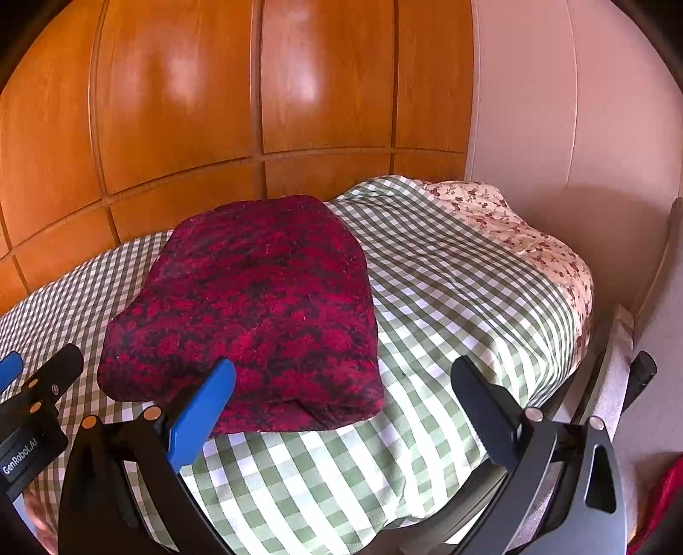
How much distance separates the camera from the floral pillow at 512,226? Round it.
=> 63 centimetres.
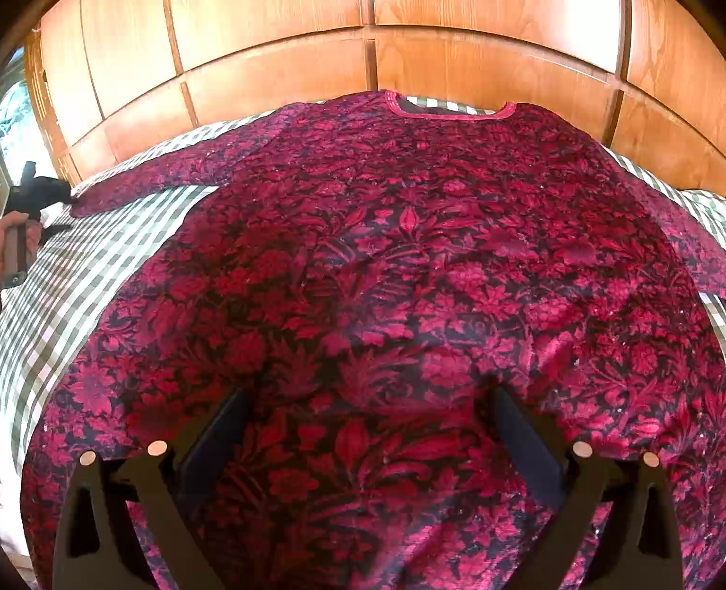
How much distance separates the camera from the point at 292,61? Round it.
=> 36 centimetres.
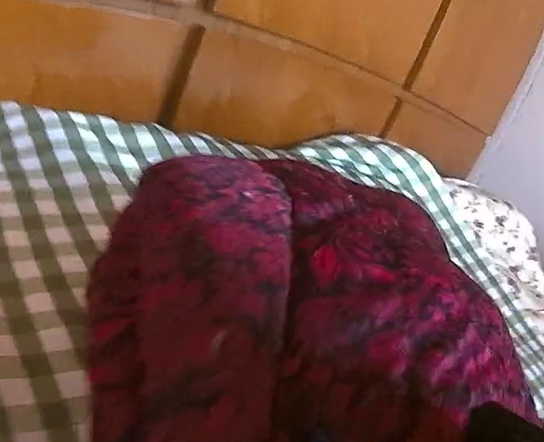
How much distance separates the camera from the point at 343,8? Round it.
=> 67 centimetres.
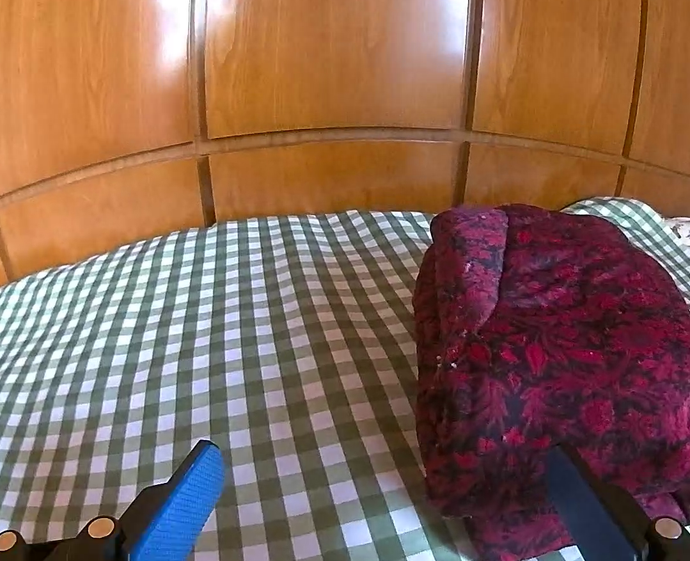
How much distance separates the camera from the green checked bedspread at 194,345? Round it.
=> 34 centimetres.
